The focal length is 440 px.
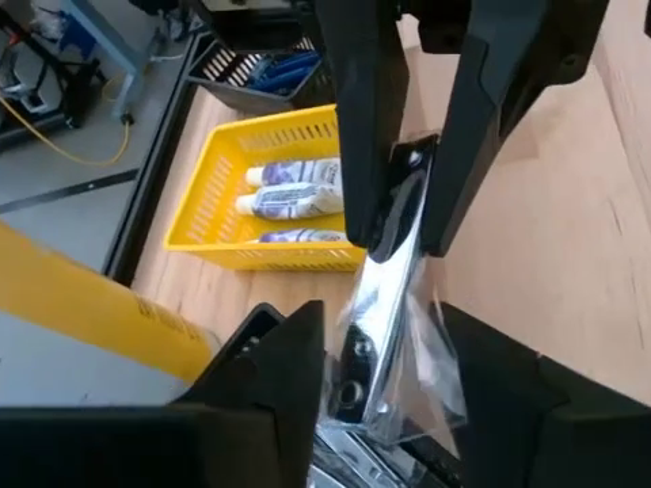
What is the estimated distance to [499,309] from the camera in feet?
0.798

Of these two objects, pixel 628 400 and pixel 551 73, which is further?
pixel 551 73

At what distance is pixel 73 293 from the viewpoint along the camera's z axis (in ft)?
0.693

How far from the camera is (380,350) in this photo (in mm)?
88

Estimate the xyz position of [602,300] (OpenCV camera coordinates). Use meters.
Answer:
(0.145, 0.029, 0.223)

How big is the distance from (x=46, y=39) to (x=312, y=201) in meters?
3.022

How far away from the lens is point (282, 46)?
180 mm

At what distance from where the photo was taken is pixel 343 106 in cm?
11.3

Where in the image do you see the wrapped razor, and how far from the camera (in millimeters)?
[375,355], 88 millimeters

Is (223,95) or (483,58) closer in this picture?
(483,58)

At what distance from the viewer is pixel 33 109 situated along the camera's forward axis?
8.183 ft

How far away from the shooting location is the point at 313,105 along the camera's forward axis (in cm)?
35.7

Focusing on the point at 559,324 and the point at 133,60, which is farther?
the point at 133,60

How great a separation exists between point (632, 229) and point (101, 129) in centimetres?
269.8

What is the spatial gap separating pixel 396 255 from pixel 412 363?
2.6cm

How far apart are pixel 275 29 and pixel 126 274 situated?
29.0 cm

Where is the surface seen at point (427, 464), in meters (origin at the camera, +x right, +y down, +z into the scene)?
(0.050, 0.108, 0.212)

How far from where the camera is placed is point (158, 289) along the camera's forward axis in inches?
14.69
